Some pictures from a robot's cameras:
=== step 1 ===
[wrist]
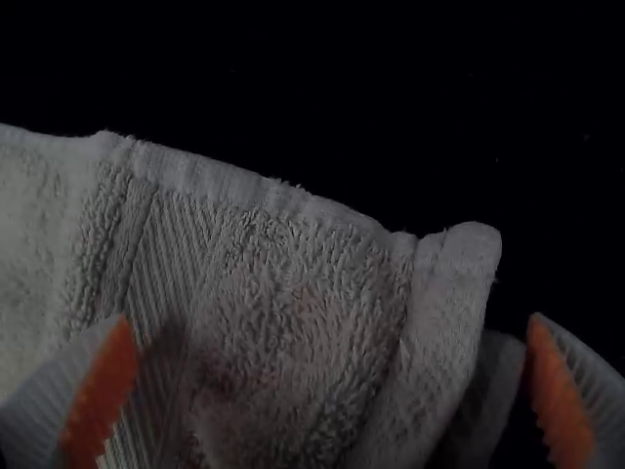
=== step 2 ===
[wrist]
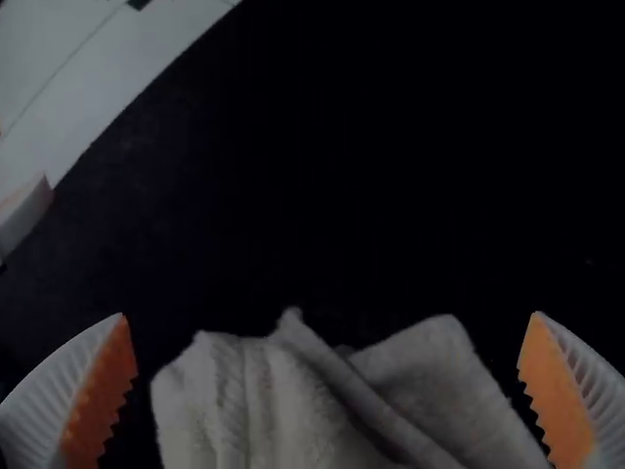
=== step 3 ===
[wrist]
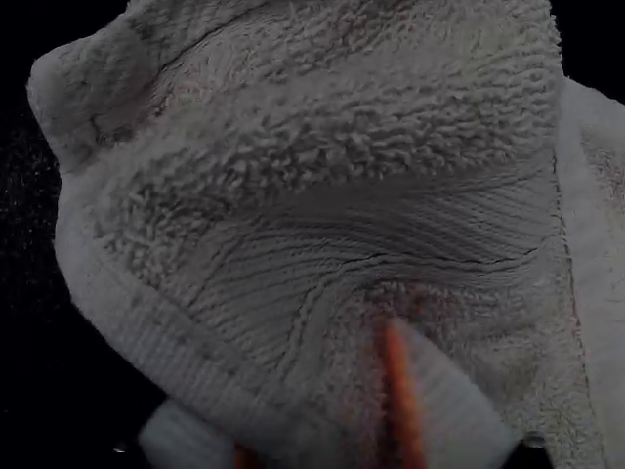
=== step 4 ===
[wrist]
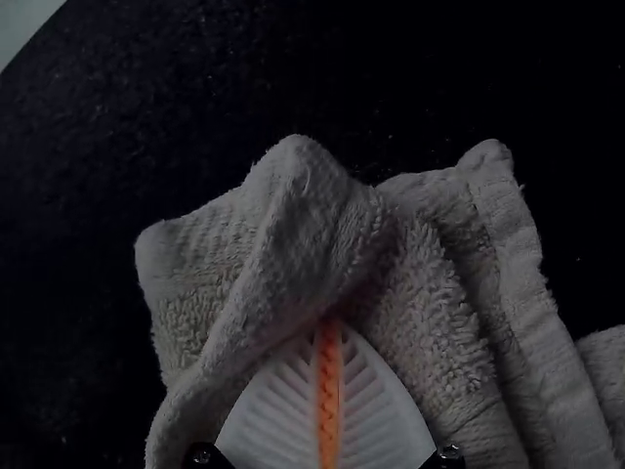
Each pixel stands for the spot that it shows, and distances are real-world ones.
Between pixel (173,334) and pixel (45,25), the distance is 9 inches.
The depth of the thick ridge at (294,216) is 4 inches.
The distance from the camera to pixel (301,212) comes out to 4 inches.
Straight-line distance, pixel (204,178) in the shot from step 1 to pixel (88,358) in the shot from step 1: 2 inches.
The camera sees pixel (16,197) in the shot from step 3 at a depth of 4 inches.
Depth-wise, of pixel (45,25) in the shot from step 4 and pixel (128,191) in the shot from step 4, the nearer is pixel (128,191) in the shot from step 4.
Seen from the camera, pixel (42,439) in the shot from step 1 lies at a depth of 3 inches.
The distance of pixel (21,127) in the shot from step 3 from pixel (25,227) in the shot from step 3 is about 1 inch.
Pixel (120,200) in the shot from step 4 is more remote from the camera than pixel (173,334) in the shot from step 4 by 2 inches.
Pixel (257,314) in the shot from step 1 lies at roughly 5 inches from the camera.
